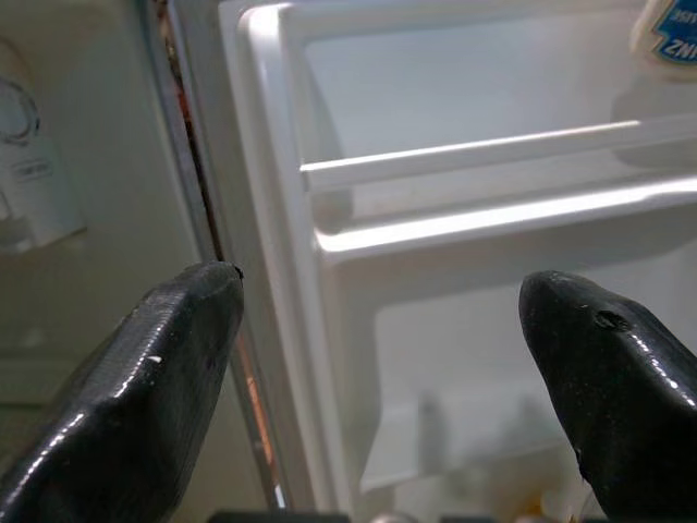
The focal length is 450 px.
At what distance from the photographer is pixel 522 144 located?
0.25 m

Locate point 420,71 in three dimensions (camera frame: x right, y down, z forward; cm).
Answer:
(4.6, -12.7, 29.6)

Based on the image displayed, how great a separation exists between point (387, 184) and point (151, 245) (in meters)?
0.18

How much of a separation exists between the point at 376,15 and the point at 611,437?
274 mm

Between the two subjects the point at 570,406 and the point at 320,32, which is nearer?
the point at 570,406

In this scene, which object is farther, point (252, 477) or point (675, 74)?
point (252, 477)

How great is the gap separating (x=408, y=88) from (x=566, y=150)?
0.360ft

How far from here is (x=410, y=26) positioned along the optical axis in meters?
0.28

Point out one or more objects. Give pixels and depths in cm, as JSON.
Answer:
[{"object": "shelf rail", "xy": [469, 153], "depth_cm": 24.8}]

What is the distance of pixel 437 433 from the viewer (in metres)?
0.37

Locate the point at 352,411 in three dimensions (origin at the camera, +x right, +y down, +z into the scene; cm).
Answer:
(0.0, 12.8, 37.5)

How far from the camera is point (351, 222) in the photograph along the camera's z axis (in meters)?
0.28

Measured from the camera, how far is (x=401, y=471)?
0.34 meters

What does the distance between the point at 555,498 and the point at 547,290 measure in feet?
1.52

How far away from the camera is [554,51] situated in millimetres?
300

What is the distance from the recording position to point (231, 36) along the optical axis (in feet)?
0.85

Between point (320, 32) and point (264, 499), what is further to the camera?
point (264, 499)

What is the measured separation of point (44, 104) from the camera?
0.947 ft
